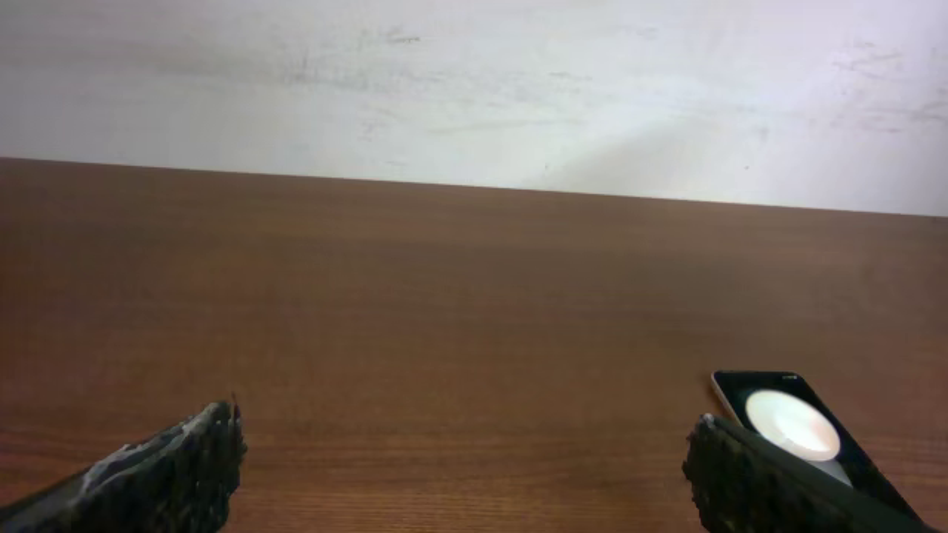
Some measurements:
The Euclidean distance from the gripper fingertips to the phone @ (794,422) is 12.5 inches.
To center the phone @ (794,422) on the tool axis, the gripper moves 8.4 inches right and 6.4 inches down.
